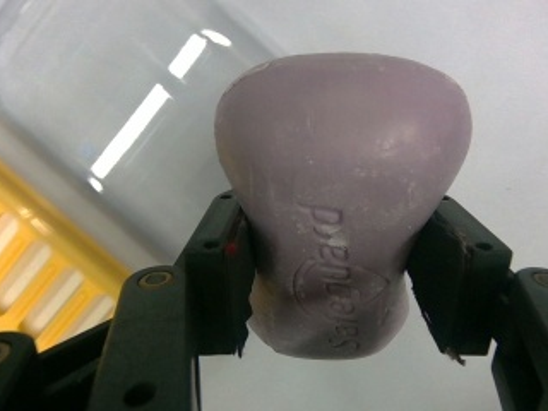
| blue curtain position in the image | Not in the image |
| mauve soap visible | 1 |
